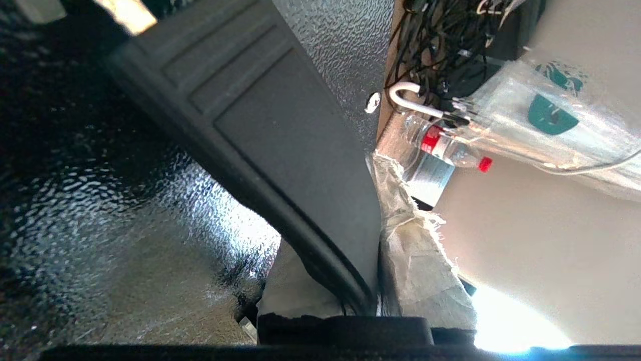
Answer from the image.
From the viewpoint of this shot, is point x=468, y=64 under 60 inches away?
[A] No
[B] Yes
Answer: B
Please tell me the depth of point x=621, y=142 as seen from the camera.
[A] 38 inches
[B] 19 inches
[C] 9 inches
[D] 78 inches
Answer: B
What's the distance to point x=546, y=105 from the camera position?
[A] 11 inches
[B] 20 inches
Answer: B
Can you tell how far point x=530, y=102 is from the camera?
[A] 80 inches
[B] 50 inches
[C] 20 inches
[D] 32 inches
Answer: C
